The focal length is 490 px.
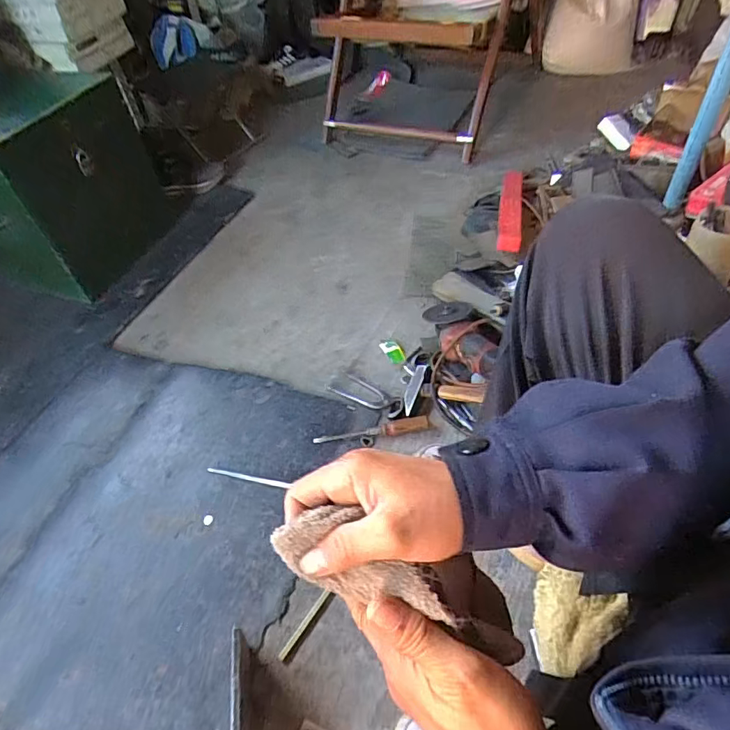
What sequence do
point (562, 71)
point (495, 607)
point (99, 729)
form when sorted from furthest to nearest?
point (562, 71), point (99, 729), point (495, 607)

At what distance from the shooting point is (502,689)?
10.39 inches

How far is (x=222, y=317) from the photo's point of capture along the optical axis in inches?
43.03

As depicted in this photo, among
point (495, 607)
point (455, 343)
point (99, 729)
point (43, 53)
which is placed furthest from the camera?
point (43, 53)

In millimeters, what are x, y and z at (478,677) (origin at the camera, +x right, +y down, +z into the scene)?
(61, 168, 263)

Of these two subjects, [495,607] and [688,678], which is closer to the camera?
[688,678]

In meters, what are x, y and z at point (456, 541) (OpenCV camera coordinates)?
(0.053, 0.103, 0.283)

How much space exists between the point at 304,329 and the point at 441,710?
87.9 centimetres

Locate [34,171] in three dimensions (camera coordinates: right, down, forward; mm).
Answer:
(-636, -372, 939)

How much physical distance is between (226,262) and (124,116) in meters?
0.358

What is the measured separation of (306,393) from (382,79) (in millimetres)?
922

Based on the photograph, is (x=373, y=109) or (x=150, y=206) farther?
(x=373, y=109)

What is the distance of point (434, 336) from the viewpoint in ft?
3.345

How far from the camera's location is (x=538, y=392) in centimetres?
33.4

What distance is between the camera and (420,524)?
10.93 inches

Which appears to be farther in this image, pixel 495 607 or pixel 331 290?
pixel 331 290

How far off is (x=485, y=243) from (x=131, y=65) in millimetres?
1014

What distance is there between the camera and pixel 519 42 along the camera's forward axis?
111.1 centimetres

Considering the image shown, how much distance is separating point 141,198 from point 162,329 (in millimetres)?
313

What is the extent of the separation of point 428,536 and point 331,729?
49.3cm

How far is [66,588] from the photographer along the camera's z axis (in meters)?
0.728

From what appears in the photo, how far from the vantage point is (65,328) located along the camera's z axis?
1.062m

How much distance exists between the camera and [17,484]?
84.3 centimetres
